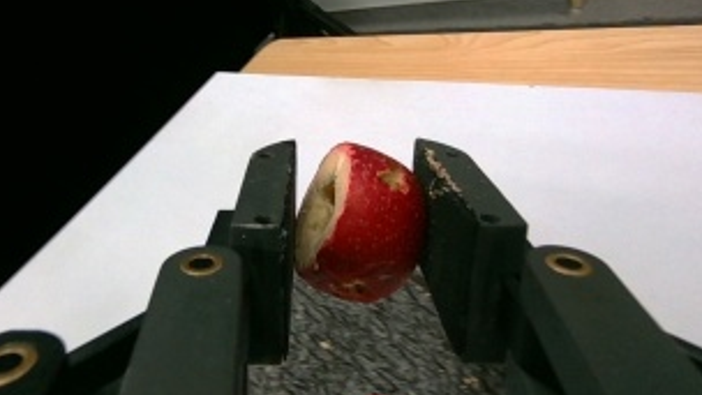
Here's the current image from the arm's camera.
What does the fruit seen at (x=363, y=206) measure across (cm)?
2.3 centimeters

